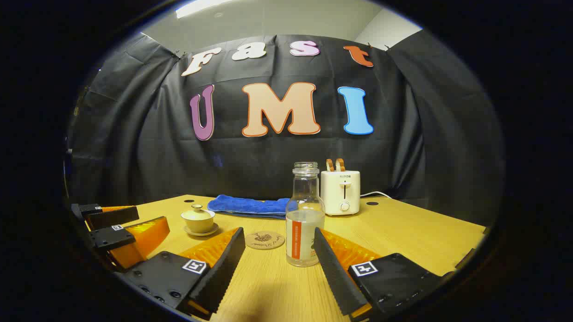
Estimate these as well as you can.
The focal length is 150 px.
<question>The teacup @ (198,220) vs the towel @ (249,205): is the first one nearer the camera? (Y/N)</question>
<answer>Y</answer>
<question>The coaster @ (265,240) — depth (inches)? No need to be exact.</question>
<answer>Estimated at 12 in.</answer>
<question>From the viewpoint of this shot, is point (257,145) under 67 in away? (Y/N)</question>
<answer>Y</answer>
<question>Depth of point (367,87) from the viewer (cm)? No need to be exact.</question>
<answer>It's 66 cm away.</answer>
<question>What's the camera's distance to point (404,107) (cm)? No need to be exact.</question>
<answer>It's roughly 63 cm from the lens.</answer>
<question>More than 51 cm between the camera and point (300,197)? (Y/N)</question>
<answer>N</answer>
